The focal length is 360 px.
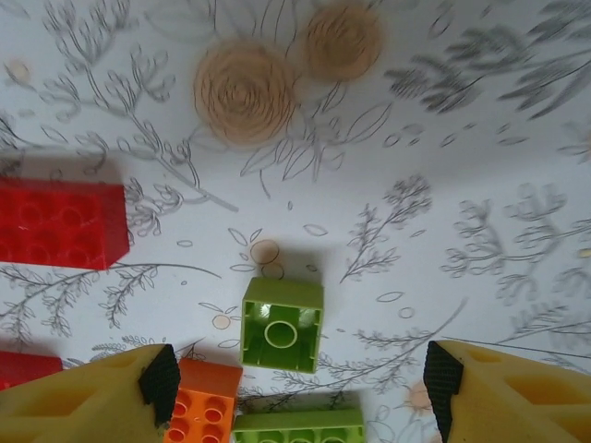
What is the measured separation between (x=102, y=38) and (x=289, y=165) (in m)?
0.09

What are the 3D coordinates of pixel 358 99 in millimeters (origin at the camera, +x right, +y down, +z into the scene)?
(23, -46, 135)

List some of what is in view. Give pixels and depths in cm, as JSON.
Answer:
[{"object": "green brick", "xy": [282, 323], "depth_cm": 14.8}]

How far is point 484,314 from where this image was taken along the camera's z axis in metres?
0.16

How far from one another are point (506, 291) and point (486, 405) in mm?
104

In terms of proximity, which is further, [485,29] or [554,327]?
[554,327]

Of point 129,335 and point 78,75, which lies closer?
point 78,75

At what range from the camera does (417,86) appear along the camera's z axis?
13.2 centimetres

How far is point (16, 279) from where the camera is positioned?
171 mm

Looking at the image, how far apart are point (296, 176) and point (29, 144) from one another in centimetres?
11.3

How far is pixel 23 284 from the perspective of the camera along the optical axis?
6.76 inches

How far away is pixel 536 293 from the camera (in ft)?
0.51

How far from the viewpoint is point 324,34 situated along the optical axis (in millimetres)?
129

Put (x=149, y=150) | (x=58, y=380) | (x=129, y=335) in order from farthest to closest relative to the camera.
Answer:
(x=129, y=335) > (x=149, y=150) > (x=58, y=380)

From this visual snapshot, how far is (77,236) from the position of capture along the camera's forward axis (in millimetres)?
139

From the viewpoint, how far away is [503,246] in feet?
0.49

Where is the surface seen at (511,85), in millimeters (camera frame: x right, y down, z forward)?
(78, -50, 130)
